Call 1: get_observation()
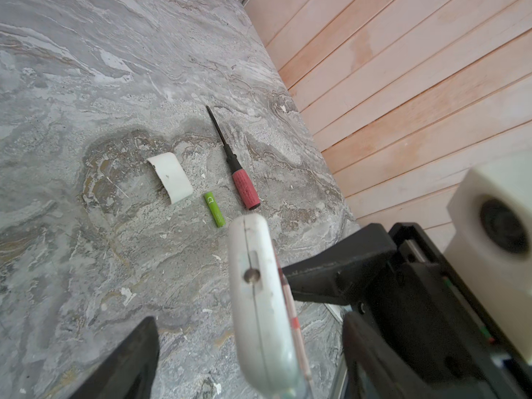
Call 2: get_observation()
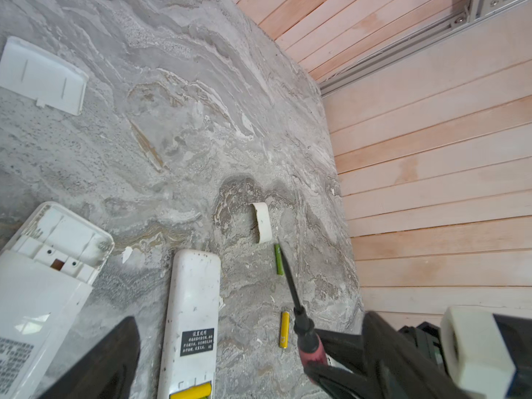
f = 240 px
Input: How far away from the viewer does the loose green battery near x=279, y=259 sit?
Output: 37.2 cm
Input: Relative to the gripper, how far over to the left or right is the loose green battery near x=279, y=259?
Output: 4.9 cm to the right
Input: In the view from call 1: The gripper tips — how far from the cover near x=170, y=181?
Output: 20.3 cm
